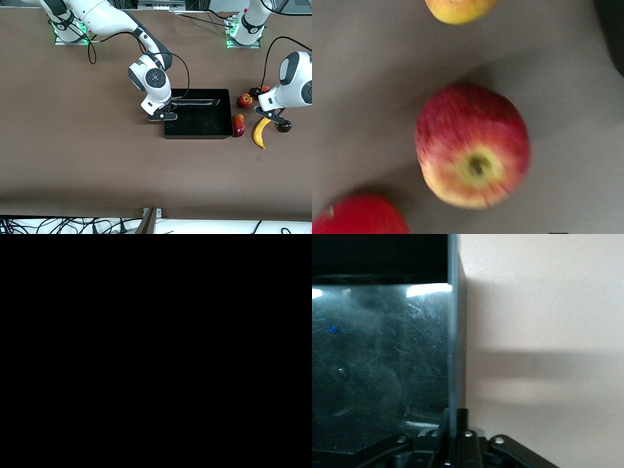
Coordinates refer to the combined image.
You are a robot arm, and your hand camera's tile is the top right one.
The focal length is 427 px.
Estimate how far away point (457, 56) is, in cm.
27.9
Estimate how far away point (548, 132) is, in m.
0.31
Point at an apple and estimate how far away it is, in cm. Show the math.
Position in the image: (473, 146)
Edges: (415, 145), (530, 145)
Size in the image = 530 - 415 = 115 px
Physical size ≈ 6.7 cm
Distance = focal length * physical size / size in the image = 427 * 6.7 / 115 = 24.9 cm
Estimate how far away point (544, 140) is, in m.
0.32
